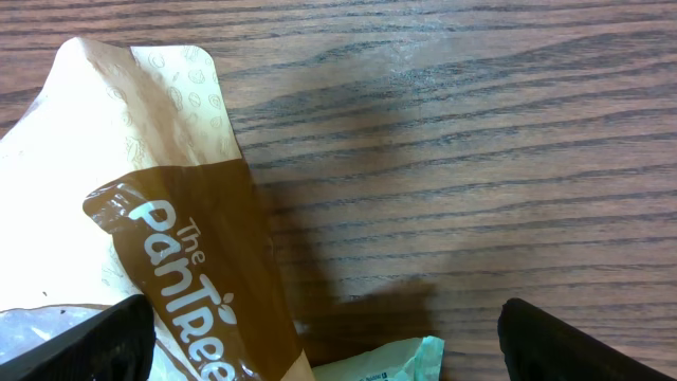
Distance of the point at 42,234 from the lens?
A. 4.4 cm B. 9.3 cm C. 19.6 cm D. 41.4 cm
B
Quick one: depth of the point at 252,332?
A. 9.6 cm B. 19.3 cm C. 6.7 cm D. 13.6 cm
A
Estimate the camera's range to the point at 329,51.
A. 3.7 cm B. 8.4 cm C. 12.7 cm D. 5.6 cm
C
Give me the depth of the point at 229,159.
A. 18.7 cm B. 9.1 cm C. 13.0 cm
C
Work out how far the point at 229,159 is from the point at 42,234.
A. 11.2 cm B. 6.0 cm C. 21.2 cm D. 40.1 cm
B
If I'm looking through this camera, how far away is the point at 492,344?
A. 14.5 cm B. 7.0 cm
A
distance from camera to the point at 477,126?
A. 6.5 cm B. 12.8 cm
B
